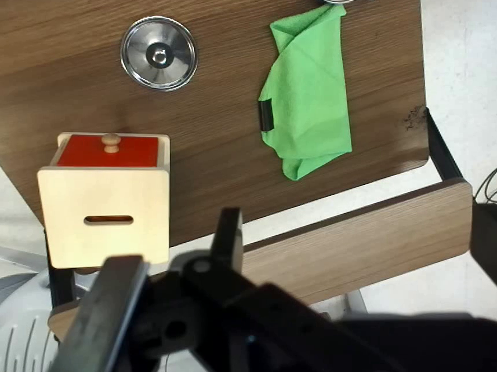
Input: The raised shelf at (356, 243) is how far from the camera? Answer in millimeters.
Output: 611 millimeters
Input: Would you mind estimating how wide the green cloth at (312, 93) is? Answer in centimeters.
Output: 12.6 centimeters
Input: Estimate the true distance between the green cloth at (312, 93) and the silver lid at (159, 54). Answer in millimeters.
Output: 215 millimeters
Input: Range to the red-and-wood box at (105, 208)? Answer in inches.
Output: 21.0 inches
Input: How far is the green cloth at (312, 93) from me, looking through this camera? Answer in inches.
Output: 24.0 inches
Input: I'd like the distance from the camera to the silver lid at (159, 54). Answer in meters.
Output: 0.565 meters
